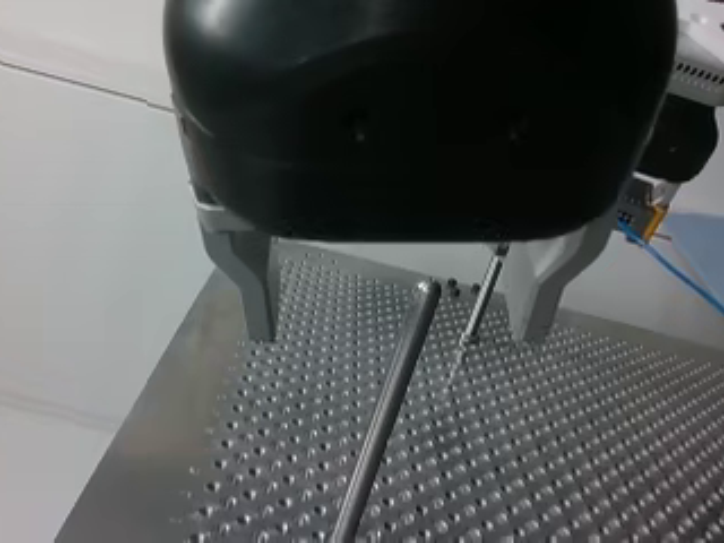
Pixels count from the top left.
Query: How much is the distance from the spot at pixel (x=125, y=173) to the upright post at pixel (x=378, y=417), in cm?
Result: 102.6
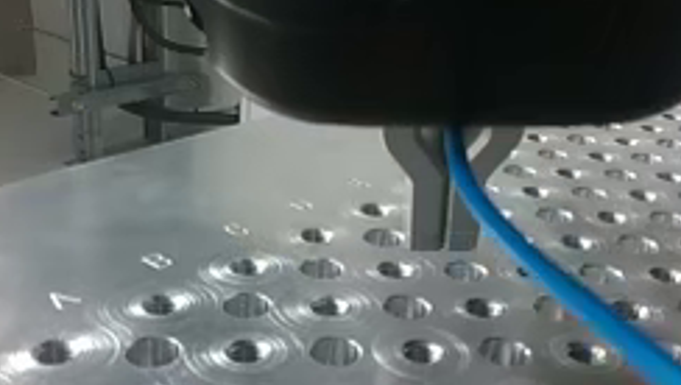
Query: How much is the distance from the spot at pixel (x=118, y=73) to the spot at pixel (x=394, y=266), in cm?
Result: 187.8
